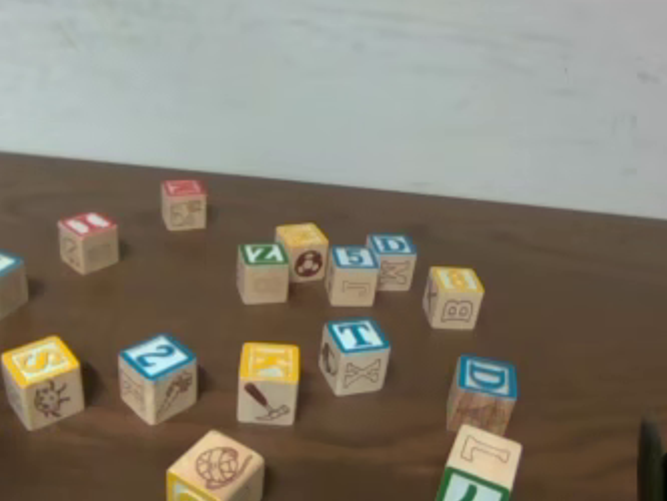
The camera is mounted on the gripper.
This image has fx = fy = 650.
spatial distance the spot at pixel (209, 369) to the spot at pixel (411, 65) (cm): 33.5
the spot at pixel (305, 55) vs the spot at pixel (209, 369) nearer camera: spot at pixel (209, 369)
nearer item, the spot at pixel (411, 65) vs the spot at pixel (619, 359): spot at pixel (619, 359)
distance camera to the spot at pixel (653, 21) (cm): 55.8
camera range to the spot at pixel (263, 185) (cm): 60.3
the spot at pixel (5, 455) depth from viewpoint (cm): 29.5
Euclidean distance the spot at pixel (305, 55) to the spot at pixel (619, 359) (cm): 34.8
